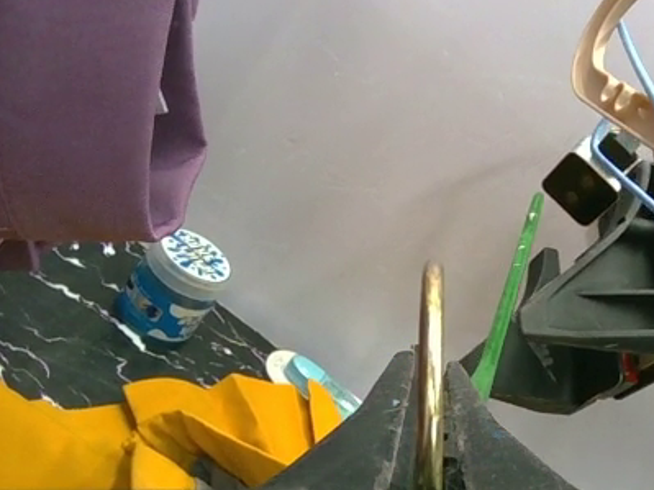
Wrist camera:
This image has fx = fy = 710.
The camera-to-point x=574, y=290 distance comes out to 12.0 inches.
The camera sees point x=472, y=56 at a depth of 23.1 inches.
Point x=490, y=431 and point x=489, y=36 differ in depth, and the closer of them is point x=490, y=431.
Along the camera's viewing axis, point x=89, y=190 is 7.1 inches out.
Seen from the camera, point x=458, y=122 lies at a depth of 23.8 inches.
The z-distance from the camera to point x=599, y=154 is 16.0 inches.
